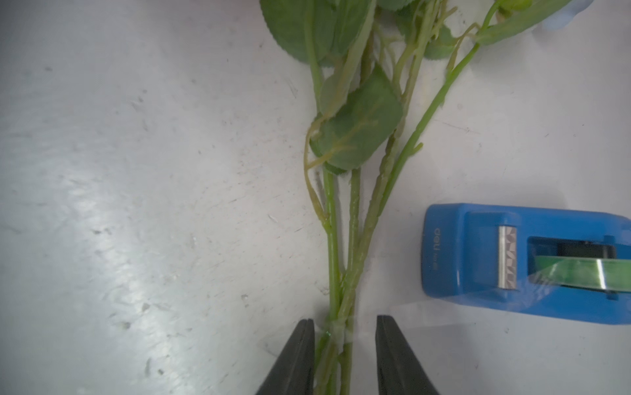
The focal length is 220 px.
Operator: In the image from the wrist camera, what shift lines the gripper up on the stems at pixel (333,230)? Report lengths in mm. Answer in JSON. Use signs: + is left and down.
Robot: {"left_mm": -1, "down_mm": -27}
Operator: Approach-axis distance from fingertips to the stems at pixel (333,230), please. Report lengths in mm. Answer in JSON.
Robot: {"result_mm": 30}
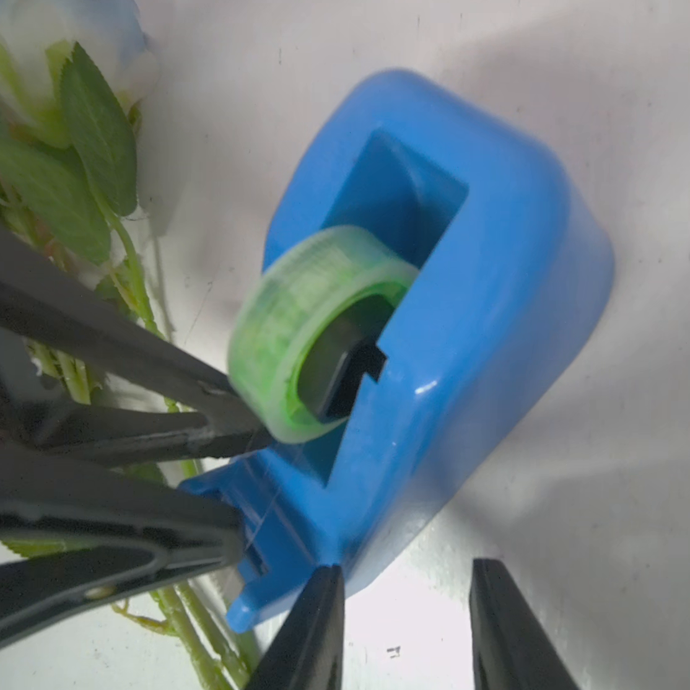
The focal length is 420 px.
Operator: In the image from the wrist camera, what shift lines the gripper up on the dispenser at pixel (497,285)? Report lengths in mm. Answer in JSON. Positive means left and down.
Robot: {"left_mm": -17, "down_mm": -65}
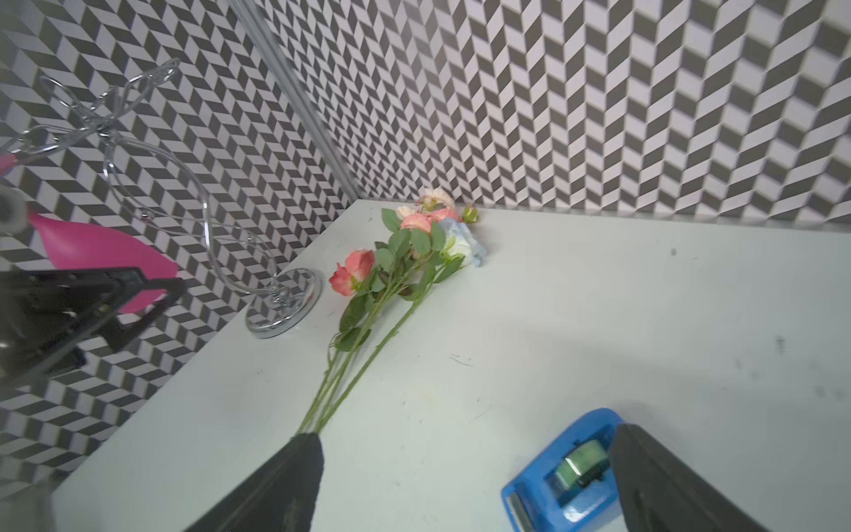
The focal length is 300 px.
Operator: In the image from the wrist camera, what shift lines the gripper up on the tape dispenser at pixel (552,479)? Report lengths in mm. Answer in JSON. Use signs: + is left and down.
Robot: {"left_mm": -87, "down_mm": 148}
